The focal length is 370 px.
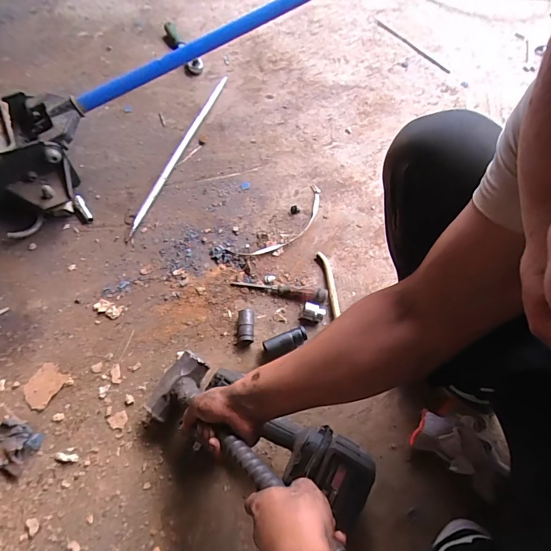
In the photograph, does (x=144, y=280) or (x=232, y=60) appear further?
(x=232, y=60)

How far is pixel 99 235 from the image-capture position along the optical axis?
79.0 centimetres

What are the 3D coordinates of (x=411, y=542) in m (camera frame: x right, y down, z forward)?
(0.198, 0.388, 0.542)

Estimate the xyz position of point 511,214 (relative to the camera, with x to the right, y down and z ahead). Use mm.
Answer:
(171, -44, 270)

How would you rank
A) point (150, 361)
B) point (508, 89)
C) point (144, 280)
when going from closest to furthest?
point (150, 361)
point (144, 280)
point (508, 89)

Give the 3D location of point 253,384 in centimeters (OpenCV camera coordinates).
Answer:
(-2.7, 13.3, 45.5)

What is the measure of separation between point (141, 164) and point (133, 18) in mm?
583

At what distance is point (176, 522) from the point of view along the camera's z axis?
0.548m

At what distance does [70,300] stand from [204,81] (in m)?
0.699

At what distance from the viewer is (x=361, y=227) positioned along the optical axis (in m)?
0.808

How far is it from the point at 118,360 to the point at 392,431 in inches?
19.14

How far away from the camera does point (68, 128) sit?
742mm

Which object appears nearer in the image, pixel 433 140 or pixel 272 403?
pixel 433 140

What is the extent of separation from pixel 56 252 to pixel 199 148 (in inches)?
15.67

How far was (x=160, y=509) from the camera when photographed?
1.820 ft

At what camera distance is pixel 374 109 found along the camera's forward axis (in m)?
0.979

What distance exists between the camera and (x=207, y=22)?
1.181m

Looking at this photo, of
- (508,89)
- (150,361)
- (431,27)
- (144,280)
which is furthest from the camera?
(431,27)

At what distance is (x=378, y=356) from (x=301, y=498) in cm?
15.0

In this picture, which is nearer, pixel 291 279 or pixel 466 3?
pixel 291 279

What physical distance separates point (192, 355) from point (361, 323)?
317mm

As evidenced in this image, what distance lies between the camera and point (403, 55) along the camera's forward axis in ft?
3.524

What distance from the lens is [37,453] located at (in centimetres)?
58.1
